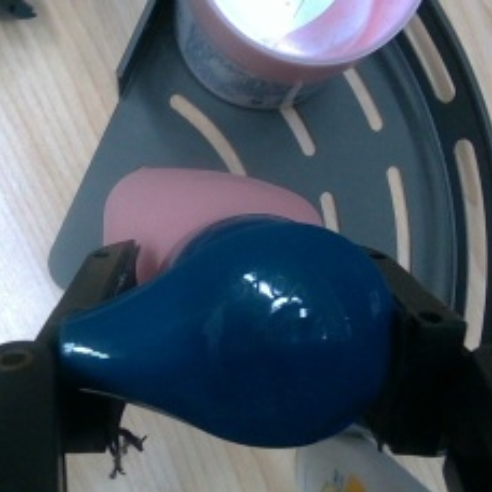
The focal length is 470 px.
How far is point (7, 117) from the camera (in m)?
0.23
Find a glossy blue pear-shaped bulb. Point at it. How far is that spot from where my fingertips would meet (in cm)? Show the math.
Where the fingertips would meet: pixel (224, 285), depth ≈ 11.2 cm
Glossy blue pear-shaped bulb: pixel (242, 344), depth ≈ 7.5 cm
Ahead = object depth - fingertip depth = 7.5 - 11.2 = -3.7 cm
Right of the fingertips ≈ 0.0 cm
Down from the fingertips ≈ 0.7 cm
Total distance = sqrt(ahead^2 + right^2 + down^2) = sqrt((-3.7)^2 + 0.0^2 + 0.7^2) = 3.8 cm
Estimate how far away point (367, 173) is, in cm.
25.3
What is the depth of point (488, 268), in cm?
23.3
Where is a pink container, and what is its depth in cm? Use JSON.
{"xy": [266, 48], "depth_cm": 17.3}
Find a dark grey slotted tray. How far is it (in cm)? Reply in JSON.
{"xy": [152, 139], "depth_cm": 23.9}
